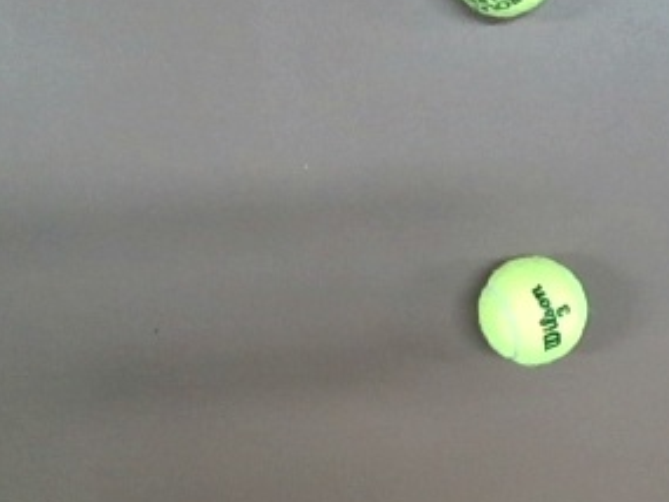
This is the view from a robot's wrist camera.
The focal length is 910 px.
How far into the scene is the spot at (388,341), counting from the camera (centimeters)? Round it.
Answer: around 62 centimeters
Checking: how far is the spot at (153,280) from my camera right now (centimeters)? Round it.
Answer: around 64 centimeters
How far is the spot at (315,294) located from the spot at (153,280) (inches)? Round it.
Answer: around 4 inches
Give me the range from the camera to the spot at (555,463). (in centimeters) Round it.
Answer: around 62 centimeters
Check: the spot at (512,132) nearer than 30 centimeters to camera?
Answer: no
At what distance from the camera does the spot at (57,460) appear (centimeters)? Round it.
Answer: around 68 centimeters
